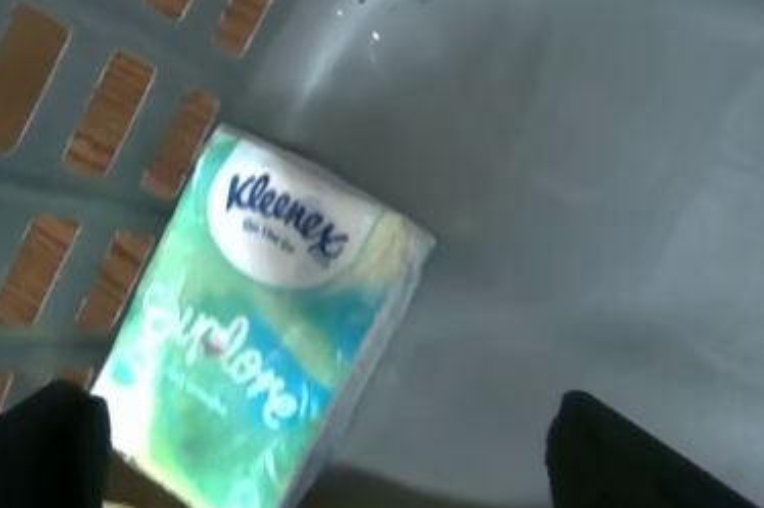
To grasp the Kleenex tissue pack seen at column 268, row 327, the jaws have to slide left.
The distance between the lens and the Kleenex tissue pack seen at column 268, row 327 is 0.136 m.
